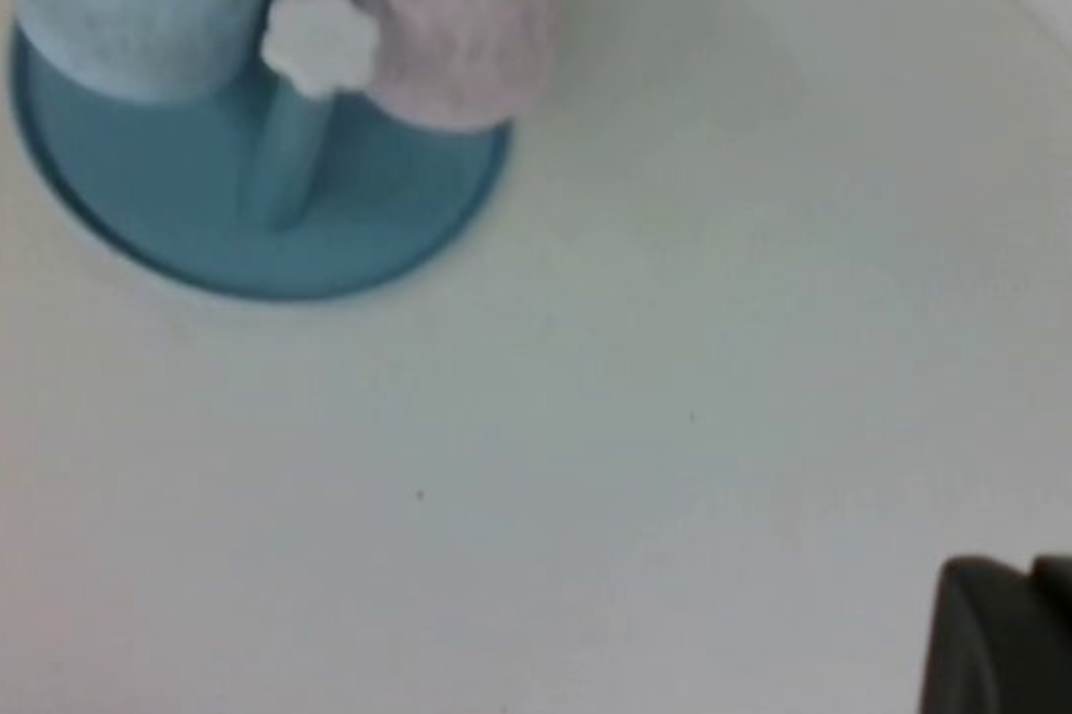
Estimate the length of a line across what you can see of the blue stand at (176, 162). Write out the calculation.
Real span: about 16.2 cm
Endpoints: (19, 123), (457, 233)
Span in the image = sqrt((457 - 19)^2 + (233 - 123)^2) = 452 px
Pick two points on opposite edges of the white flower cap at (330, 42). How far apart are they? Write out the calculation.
Real span: about 3.1 cm
Endpoints: (263, 42), (378, 42)
Span in the image = 378 - 263 = 115 px
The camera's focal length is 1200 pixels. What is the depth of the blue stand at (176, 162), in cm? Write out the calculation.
Distance from the camera = focal length * real span / span in the image = 1200 * 16.2 / 452 = 43.0 cm
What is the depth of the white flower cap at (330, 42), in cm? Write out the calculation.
Distance from the camera = focal length * real span / span in the image = 1200 * 3.1 / 115 = 32.3 cm
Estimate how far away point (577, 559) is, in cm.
46.2
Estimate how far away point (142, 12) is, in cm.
35.1
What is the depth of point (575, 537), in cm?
46.4
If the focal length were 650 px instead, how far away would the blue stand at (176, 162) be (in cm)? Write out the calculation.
Distance from the camera = focal length * real span / span in the image = 650 * 16.2 / 452 = 23.3 cm
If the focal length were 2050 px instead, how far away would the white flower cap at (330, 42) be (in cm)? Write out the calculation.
Distance from the camera = focal length * real span / span in the image = 2050 * 3.1 / 115 = 55.3 cm
